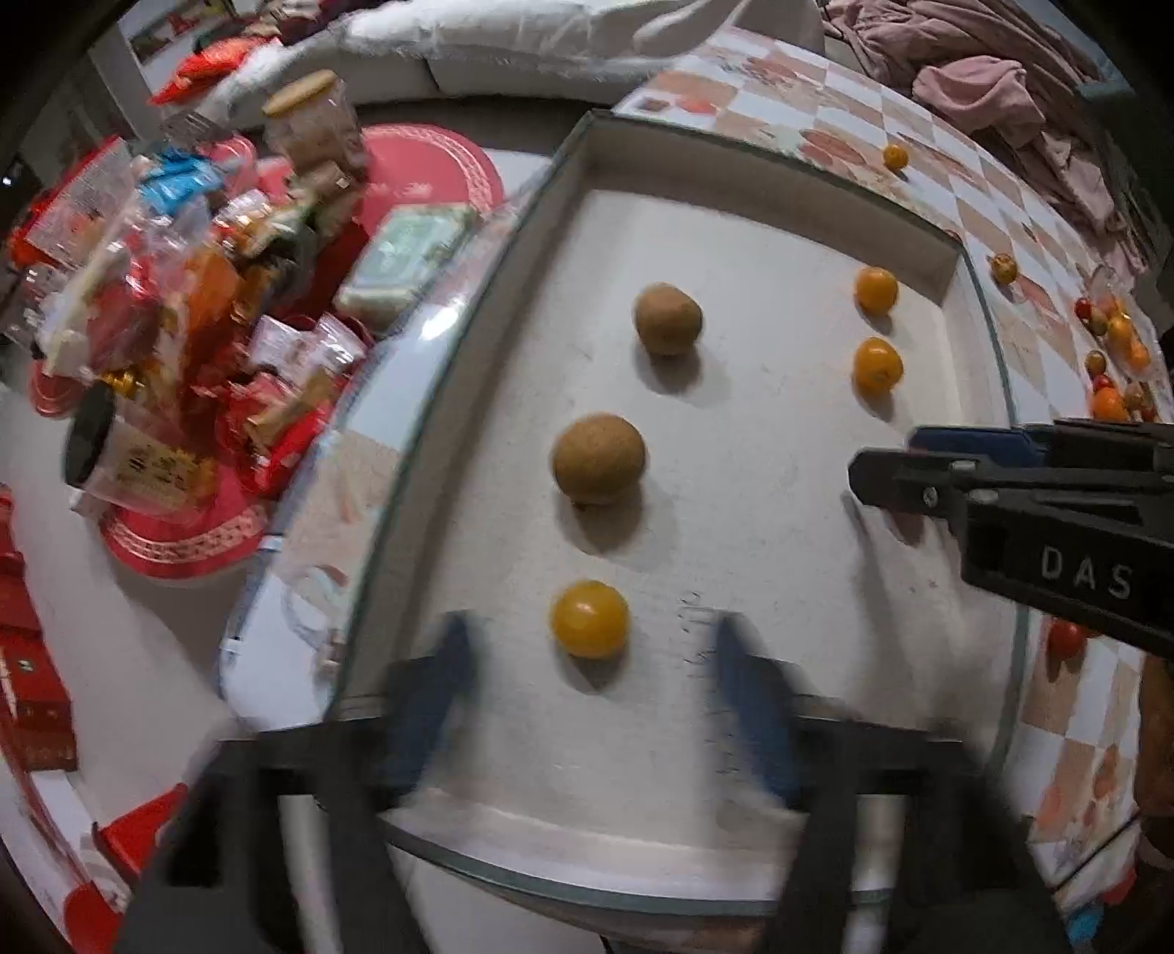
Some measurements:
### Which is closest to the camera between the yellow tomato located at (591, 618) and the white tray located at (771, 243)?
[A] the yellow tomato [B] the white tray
[A] the yellow tomato

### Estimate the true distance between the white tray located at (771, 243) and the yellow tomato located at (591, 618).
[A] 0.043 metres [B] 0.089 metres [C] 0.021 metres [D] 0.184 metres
[D] 0.184 metres

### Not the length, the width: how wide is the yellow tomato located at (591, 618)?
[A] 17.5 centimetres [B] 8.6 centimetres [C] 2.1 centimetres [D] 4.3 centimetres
[C] 2.1 centimetres

